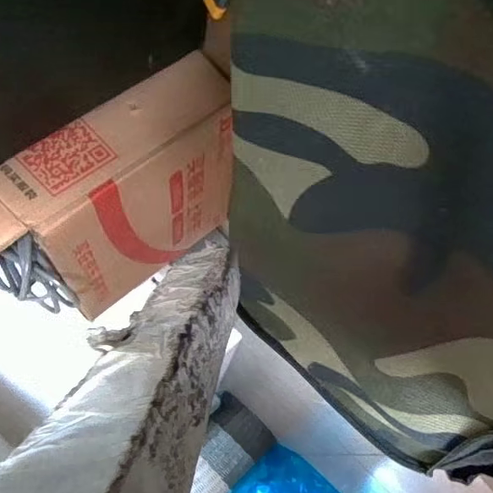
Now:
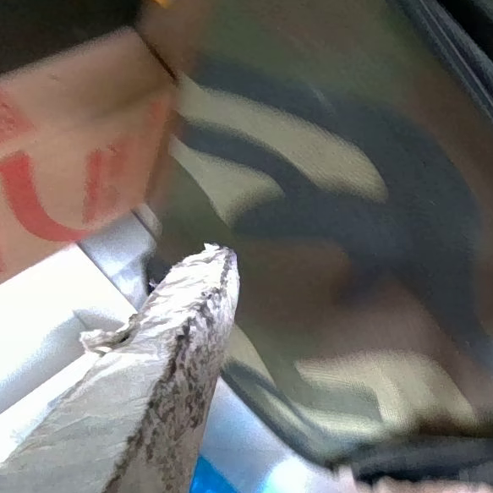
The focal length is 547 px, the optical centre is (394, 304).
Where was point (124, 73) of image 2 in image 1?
[195, 95]
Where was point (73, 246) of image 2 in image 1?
[166, 267]
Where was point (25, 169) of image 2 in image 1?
[115, 197]
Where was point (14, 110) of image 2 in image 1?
[101, 142]
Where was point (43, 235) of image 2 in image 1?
[139, 259]
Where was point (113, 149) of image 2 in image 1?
[192, 169]
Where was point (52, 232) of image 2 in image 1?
[146, 255]
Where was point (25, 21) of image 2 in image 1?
[102, 57]
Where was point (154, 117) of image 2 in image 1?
[226, 133]
